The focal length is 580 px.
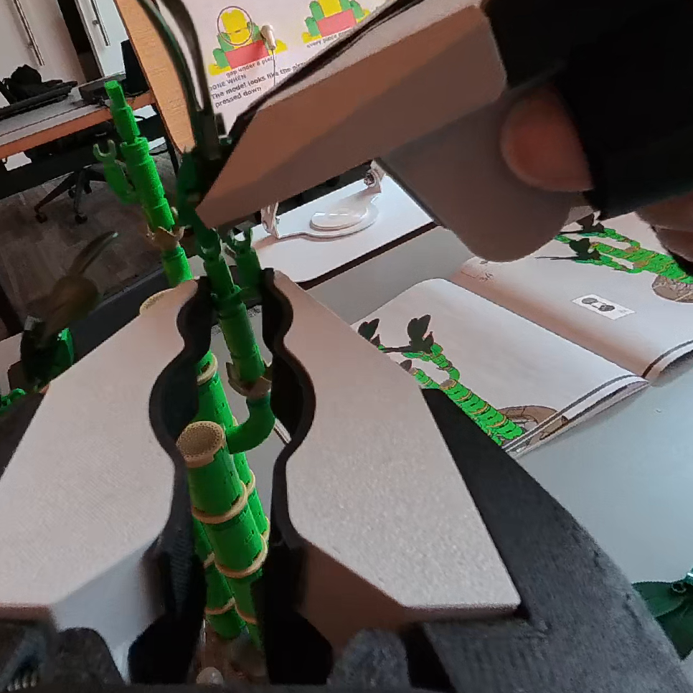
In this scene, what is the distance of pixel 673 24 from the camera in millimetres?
102

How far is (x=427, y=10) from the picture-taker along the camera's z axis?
4.15 inches

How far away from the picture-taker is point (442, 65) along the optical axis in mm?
99

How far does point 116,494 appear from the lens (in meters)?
0.073

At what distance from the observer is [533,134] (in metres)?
0.113

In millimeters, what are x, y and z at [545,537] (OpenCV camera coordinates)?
(23, 23, 77)

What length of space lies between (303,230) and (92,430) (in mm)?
564

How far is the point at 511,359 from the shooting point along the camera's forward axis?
0.407 meters

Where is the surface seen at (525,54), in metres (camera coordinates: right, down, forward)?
(0.027, -0.047, 0.098)

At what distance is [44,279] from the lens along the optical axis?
249.0cm

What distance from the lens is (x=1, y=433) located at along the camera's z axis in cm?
7.9

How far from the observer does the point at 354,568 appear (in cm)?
7.0

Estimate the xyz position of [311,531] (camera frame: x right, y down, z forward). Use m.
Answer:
(-0.005, 0.023, 0.073)
